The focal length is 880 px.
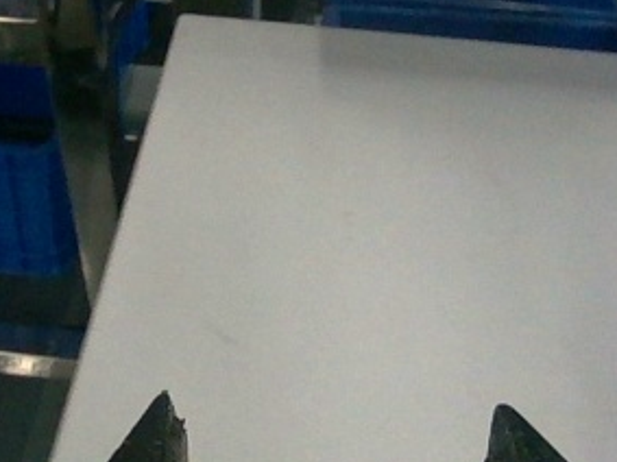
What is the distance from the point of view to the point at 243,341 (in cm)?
33.3

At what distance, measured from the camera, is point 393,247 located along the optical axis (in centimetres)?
37.0

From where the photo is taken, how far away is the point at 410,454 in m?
0.306

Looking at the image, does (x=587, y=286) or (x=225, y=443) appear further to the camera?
(x=587, y=286)

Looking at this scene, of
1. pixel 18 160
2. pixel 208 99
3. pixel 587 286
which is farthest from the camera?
pixel 18 160

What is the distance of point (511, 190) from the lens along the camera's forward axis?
0.397 metres

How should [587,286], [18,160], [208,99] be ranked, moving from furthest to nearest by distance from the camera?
1. [18,160]
2. [208,99]
3. [587,286]

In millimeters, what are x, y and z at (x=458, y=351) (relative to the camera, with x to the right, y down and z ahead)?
(57, 46, 337)

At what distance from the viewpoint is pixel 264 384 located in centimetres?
32.1

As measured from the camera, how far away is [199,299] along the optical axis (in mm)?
345

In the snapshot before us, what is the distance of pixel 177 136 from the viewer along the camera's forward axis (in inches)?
16.03

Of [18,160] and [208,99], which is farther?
[18,160]

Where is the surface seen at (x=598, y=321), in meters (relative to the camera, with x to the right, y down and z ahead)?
(0.114, 0.036, 0.351)

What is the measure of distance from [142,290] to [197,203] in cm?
5.2

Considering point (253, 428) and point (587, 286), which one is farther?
point (587, 286)

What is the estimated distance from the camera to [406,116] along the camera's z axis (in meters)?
0.426

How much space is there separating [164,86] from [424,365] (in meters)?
0.195

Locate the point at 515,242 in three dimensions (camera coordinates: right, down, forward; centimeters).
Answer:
(8.7, 0.5, 37.5)

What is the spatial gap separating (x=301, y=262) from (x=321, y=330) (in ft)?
0.114

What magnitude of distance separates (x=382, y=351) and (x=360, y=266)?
0.137ft

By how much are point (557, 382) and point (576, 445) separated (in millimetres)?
26

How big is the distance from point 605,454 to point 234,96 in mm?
232

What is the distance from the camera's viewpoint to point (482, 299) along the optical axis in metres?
0.354
